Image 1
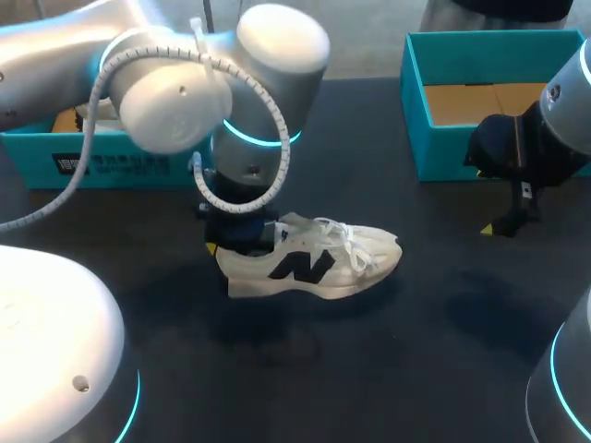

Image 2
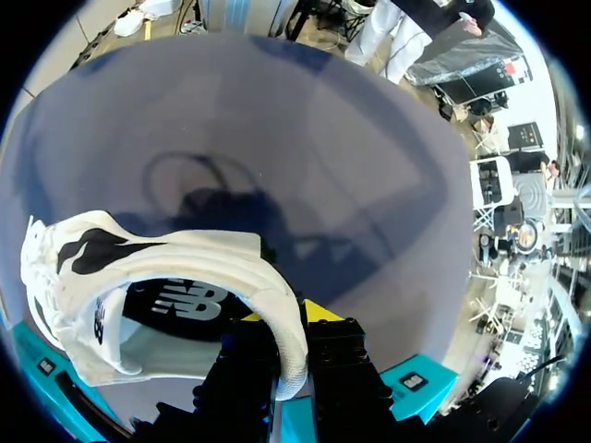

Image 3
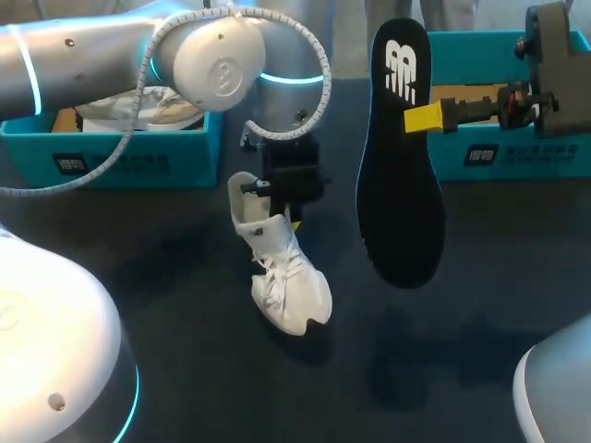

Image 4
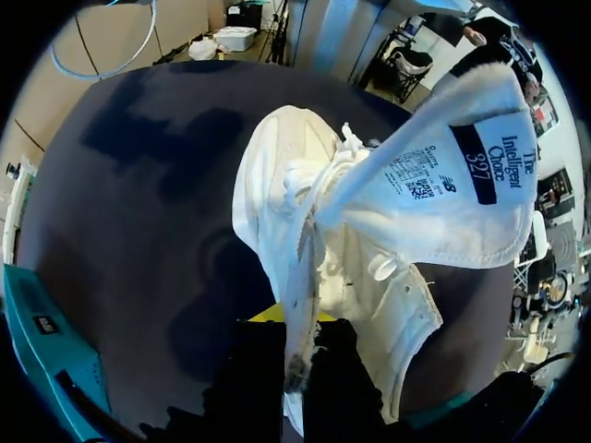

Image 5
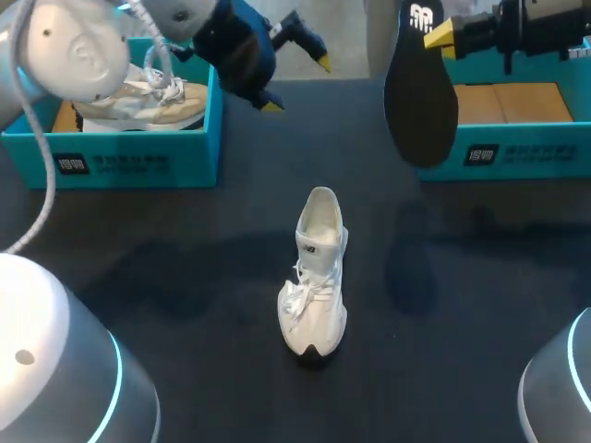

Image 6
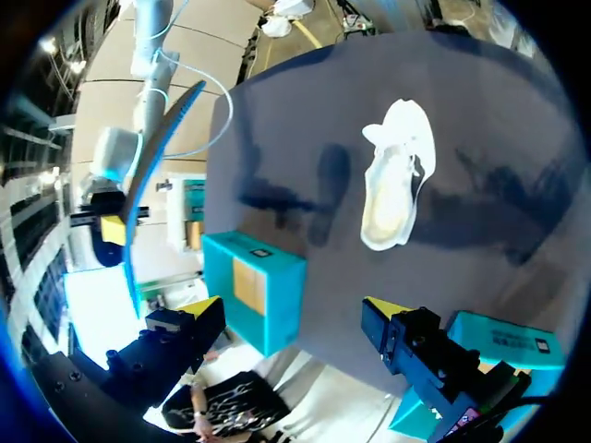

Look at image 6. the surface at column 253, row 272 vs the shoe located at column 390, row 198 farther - The surface at column 253, row 272
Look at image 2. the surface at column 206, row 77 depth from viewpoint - 20.0 cm
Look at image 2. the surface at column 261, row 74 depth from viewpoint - 22.4 cm
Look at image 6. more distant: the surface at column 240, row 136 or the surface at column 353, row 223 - The surface at column 240, row 136
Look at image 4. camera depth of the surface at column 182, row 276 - 20.3 cm
